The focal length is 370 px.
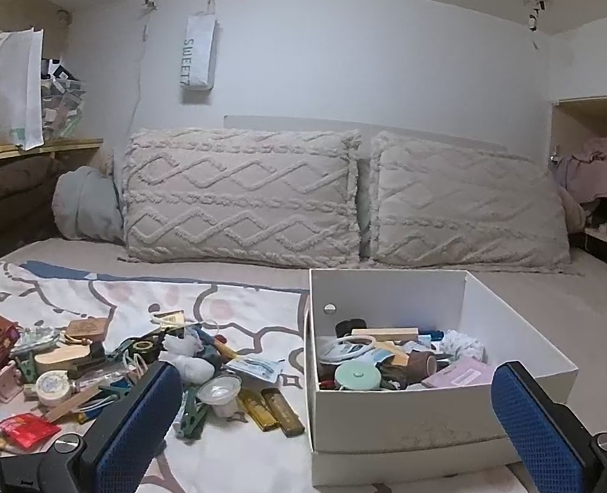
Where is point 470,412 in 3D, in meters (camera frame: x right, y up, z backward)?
(0.142, -0.144, -0.269)

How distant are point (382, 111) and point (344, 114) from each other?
145 mm

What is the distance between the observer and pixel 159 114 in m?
1.335

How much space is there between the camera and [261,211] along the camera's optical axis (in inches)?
37.00

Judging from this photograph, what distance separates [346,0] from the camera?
1.196 meters

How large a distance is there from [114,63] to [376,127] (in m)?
1.142

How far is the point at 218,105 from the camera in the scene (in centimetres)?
132.4

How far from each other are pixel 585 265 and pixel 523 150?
2.020 ft

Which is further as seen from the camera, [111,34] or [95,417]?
[111,34]

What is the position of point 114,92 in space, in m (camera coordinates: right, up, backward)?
(-0.813, 0.652, -1.307)

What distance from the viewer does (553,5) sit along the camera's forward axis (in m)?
0.904

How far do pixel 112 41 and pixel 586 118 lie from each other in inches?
83.77

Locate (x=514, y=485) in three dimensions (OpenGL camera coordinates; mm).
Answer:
(199, -231, -253)

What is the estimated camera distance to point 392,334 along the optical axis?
498 millimetres

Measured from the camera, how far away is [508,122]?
1.302 meters

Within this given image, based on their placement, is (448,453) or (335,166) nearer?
(448,453)

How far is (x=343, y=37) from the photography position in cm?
124.1

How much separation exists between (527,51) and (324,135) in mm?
1075

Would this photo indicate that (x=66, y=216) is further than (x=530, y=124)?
No

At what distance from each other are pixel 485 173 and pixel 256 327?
820 mm

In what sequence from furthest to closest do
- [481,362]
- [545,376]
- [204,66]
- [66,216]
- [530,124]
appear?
[530,124], [204,66], [66,216], [481,362], [545,376]

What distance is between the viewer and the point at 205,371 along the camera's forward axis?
397mm

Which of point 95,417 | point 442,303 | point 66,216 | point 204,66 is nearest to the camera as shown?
point 95,417
